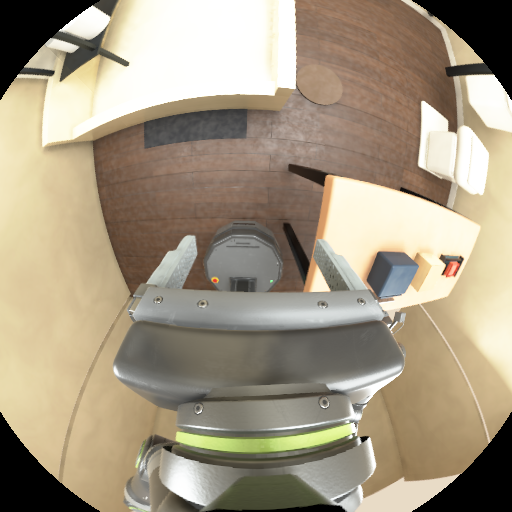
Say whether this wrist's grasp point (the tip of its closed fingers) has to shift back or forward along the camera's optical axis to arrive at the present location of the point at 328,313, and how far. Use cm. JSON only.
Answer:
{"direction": "back", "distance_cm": 9.6}

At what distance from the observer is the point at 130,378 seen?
3.8 cm

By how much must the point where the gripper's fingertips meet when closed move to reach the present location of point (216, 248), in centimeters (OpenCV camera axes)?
(-23.4, -3.5, 88.6)

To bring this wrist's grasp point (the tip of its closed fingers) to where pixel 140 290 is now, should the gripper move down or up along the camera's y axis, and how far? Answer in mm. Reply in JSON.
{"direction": "down", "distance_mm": 28}

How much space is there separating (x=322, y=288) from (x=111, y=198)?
158.2 centimetres

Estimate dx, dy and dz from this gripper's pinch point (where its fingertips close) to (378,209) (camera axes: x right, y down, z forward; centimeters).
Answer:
(33.6, -11.9, 24.2)

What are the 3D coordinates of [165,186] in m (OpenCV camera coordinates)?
(-0.627, -0.481, 1.079)

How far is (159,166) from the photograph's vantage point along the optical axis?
3.284ft

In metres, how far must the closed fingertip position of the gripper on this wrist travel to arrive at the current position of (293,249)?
0.80

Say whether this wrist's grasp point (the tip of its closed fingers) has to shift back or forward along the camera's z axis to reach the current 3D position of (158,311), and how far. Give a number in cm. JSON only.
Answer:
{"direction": "back", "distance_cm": 10.0}

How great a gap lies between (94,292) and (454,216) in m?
2.29

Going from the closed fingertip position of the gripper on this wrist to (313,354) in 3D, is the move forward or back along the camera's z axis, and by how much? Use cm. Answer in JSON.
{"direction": "back", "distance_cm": 11.3}

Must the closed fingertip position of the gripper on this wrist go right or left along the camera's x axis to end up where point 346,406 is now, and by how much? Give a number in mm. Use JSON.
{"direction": "right", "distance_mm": 26}

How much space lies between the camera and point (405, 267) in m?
0.40

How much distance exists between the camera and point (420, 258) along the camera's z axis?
461 mm

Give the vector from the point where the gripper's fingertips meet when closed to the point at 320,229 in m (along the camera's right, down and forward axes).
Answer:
(0.176, -0.064, 0.305)

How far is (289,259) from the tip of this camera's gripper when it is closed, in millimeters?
1274

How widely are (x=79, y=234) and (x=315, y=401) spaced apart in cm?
159.2

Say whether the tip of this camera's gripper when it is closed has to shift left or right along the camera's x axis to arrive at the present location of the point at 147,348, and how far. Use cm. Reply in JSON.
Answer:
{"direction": "left", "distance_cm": 3.7}

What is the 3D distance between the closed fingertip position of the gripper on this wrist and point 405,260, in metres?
0.53
